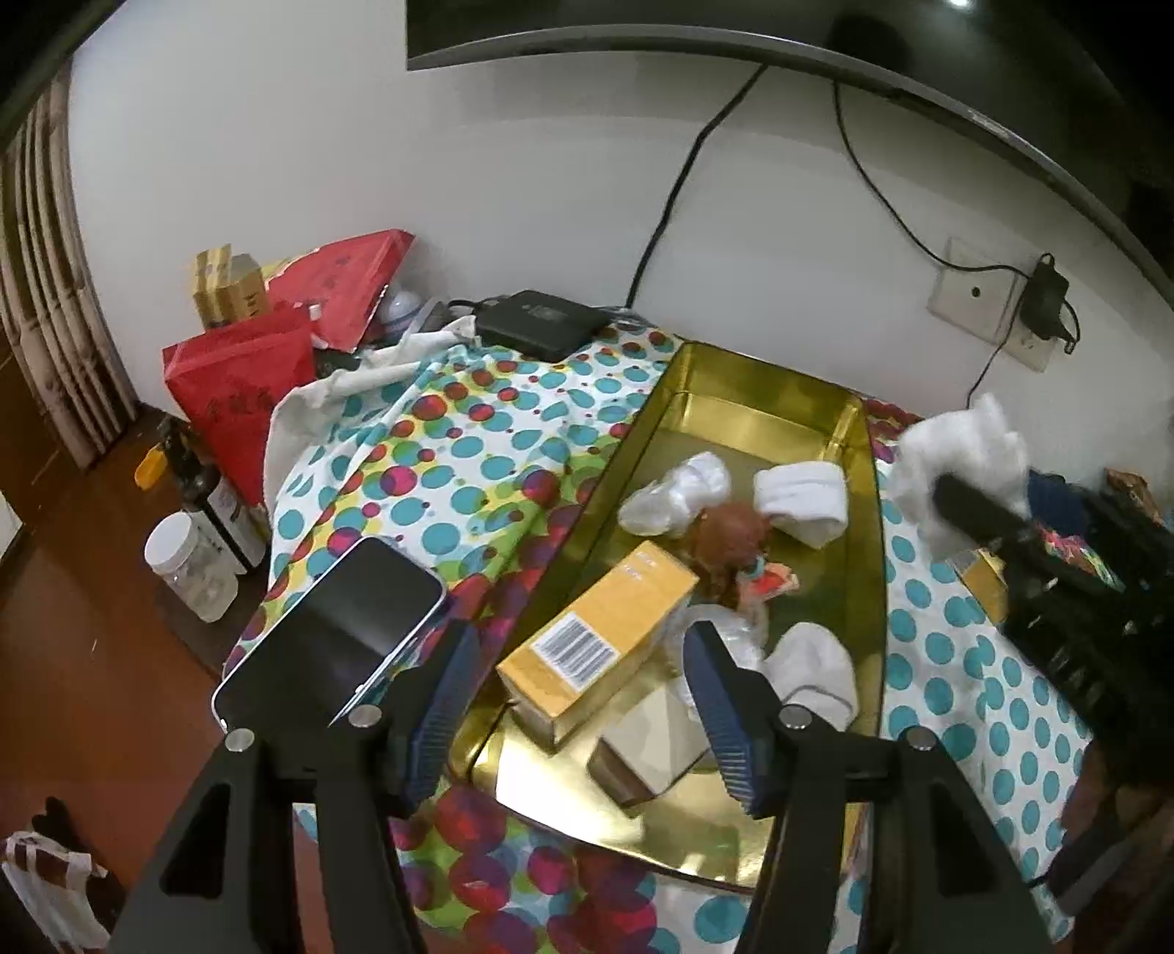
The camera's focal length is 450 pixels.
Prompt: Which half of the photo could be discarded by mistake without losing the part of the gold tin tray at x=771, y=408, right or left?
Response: left

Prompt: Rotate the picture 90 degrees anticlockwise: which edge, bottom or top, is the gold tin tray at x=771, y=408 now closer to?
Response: top

